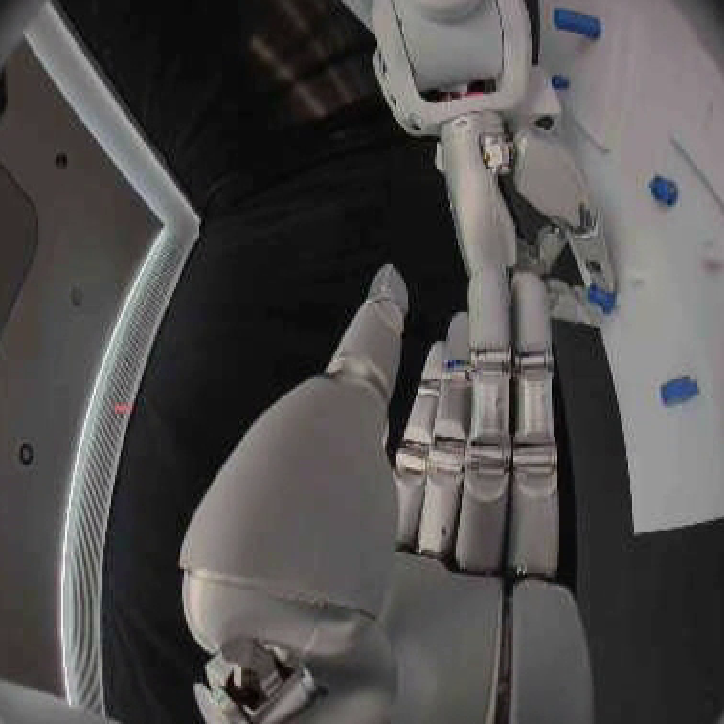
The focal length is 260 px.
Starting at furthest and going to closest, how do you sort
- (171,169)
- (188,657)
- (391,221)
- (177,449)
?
(171,169) > (391,221) > (177,449) > (188,657)

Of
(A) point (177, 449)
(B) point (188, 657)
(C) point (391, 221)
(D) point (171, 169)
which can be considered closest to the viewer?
(B) point (188, 657)

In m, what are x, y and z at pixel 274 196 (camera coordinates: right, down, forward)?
(-0.475, -0.742, 1.331)

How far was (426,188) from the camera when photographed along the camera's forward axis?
0.997 meters

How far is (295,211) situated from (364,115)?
536 mm

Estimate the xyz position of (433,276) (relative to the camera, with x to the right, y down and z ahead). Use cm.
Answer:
(21.8, -21.1, 78.2)

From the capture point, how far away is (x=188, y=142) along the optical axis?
1.133 m

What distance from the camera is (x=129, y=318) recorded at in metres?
0.938

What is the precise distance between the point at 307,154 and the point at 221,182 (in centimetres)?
55.1

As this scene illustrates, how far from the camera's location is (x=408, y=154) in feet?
3.798

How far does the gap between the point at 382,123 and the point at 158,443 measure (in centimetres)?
153.0

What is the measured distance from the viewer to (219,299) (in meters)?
1.056

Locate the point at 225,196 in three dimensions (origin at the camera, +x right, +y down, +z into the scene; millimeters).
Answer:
(-842, -846, 1423)

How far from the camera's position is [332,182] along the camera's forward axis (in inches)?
47.57

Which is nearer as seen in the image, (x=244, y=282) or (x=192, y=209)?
(x=244, y=282)

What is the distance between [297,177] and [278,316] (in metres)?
0.845

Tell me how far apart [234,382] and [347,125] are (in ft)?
3.764

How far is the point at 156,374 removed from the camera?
38.11 inches

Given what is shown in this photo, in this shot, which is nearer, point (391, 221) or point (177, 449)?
point (177, 449)

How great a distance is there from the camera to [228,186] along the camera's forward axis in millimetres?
1382

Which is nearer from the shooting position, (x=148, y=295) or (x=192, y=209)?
(x=148, y=295)

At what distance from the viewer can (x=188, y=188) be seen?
1.329 meters

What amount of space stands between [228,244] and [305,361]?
86.4cm
